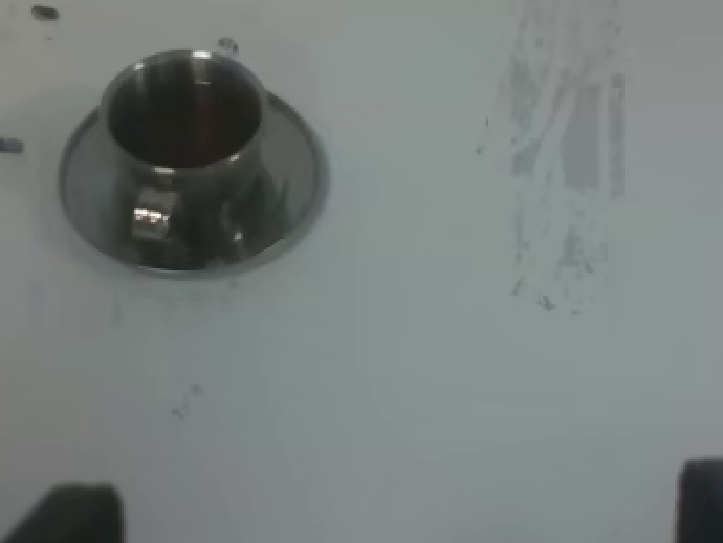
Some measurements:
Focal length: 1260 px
The surface at (411, 87) and the surface at (302, 539): which of them is farther from the lens?
=> I think the surface at (411, 87).
i need the depth for the surface at (252, 246)
Use cm.
=> Roughly 44.0cm from the viewpoint.
the depth at the surface at (319, 263) (cm)?
=> Somewhere near 44.8cm.
how far away is the surface at (252, 246) from the surface at (319, 263)
Use cm.
=> I get 2.5cm.
How much distance separates the camera from the surface at (688, 160) (cm)?
=> 48.8cm or so.
Give me the depth of the surface at (357, 175). Use cm.
=> I'd say 47.4cm.
what is distance of the surface at (604, 284) to the camera
Use cm.
=> I'd say 44.9cm.
